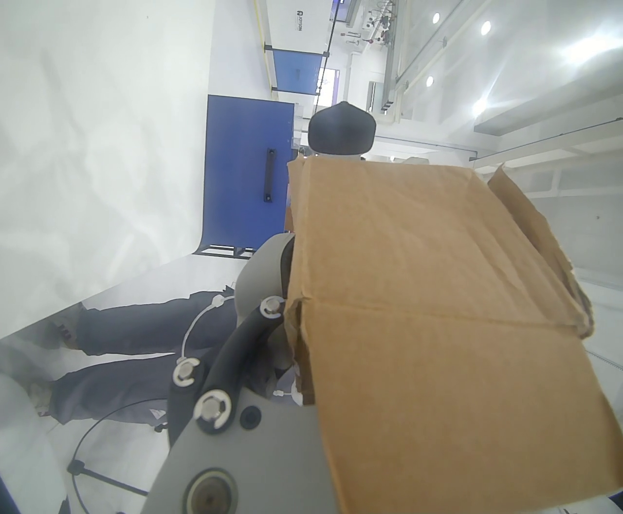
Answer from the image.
est. distance the surface at 88,484 to the surface at 355,6 - 7.7 metres
nearer of the surface at 88,484 and the surface at 443,95 - the surface at 88,484
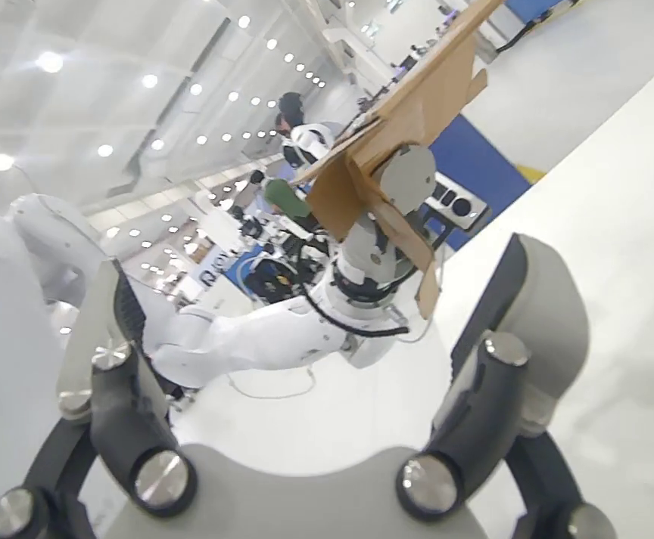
est. distance the surface at 591,110 to the surface at 372,64 - 4.4 metres
nearer of the surface at 462,128 and the surface at 591,110 - the surface at 462,128
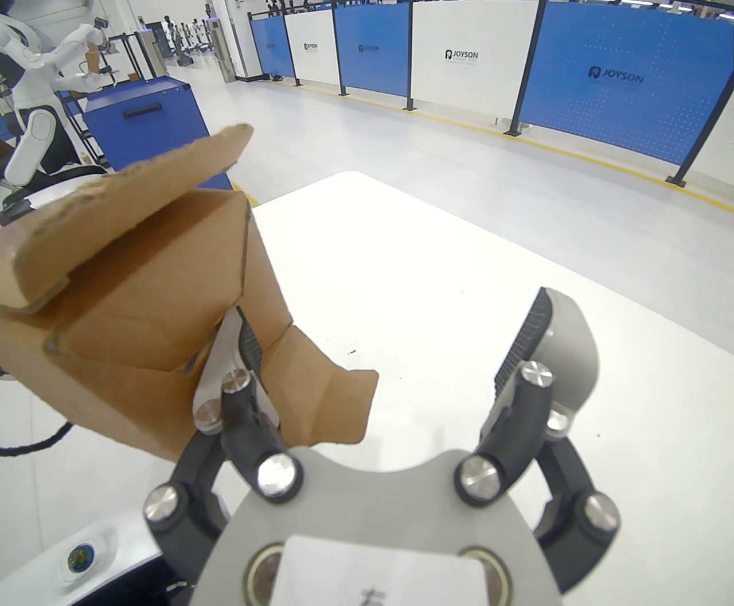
est. distance the surface at 675,151 to the surface at 104,127 - 3.4 metres
nearer of the surface at 285,142 and the surface at 675,151 - the surface at 675,151
